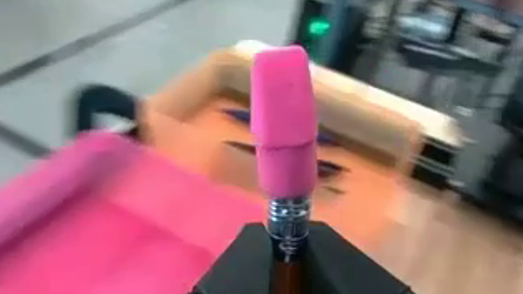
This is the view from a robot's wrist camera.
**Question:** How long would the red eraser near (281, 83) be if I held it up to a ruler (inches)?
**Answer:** It comes to about 1.0 in.

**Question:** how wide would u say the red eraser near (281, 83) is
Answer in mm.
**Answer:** Somewhere near 11 mm.

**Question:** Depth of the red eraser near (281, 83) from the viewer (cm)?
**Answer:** Around 9.2 cm.

